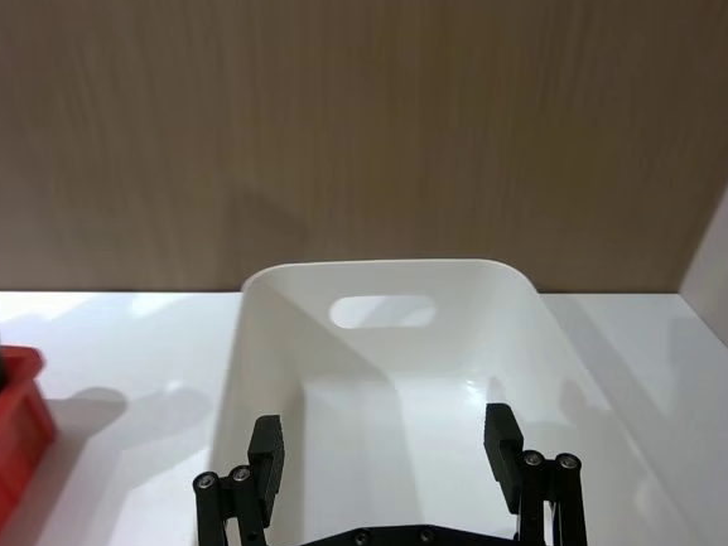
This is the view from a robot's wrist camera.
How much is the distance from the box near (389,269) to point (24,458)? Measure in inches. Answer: approx. 10.8 in
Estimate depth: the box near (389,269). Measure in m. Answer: approx. 0.359 m
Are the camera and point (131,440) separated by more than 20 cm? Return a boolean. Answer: true
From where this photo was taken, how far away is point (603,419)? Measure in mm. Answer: approx. 249 mm
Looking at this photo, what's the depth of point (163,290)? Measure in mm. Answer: approx. 518 mm
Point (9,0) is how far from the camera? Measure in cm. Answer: approx. 36.5 cm
